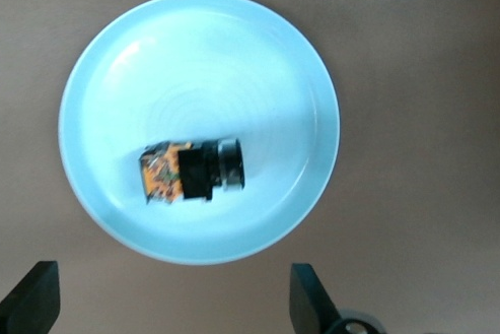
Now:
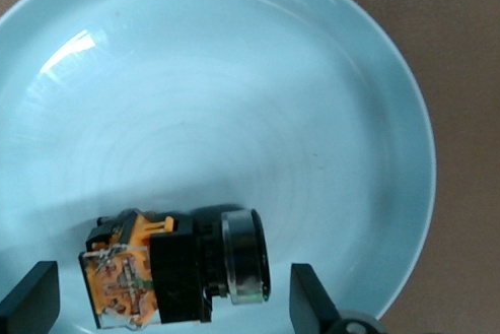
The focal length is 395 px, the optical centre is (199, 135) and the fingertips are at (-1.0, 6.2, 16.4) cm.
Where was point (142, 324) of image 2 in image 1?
[172, 201]
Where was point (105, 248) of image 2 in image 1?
[153, 155]
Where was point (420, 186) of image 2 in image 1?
[333, 126]
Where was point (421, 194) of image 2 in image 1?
[334, 131]
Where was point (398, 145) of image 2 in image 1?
[320, 105]
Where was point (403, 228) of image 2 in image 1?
[325, 150]
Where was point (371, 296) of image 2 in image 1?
[311, 191]
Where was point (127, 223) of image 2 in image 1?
[164, 146]
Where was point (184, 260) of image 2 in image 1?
[196, 162]
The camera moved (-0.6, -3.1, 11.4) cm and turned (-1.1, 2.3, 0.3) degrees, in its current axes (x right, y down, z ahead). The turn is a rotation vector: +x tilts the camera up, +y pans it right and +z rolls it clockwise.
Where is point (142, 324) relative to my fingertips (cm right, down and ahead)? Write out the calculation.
Match in image 1: (172, 201)
Lens distortion: small
Corrected for the turn = (172, 201) rotated by (1.1, -2.3, -0.3) degrees = (156, 194)
Parallax in y = 194 - 324 = -130 px
Pixels from centre = 194 - 135 = 59 px
Depth = (focal length × move down - pixels from centre × move ahead) / parallax = (395 × (-3.1) - 59 × 11.4) / (-130) = (-1224.5 - 672.6) / (-130) = -1897.1 / (-130) = 14.6 cm
Right of the camera = (x - centre x) × depth / focal length = (142 - 199) × 14.6 / 395 = -2.1 cm
Down from the camera = (y - centre y) × depth / focal length = (324 - 135) × 14.6 / 395 = 7.0 cm
From the fingertips = (right, down, depth) - fingertips = (-2.1, 7.0, 14.6) - (-1.0, 6.2, 16.4) = (-1.1, 0.8, -1.8) cm
Between the fingers? yes
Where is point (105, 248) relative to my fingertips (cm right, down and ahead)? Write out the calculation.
Match in image 1: (153, 155)
Lens distortion: small
Corrected for the turn = (153, 155) rotated by (1.1, -2.3, -0.3) degrees = (137, 148)
Parallax in y = 148 - 248 = -100 px
Pixels from centre = 148 - 135 = 13 px
Depth = (focal length × move down - pixels from centre × move ahead) / parallax = (395 × (-3.1) - 13 × 11.4) / (-100) = (-1224.5 - 148.2) / (-100) = -1372.7 / (-100) = 13.7 cm
Right of the camera = (x - centre x) × depth / focal length = (105 - 199) × 13.7 / 395 = -3.3 cm
Down from the camera = (y - centre y) × depth / focal length = (248 - 135) × 13.7 / 395 = 3.9 cm
From the fingertips = (right, down, depth) - fingertips = (-3.3, 3.9, 13.7) - (-1.0, 6.2, 16.4) = (-2.3, -2.3, -2.7) cm
Between the fingers? no
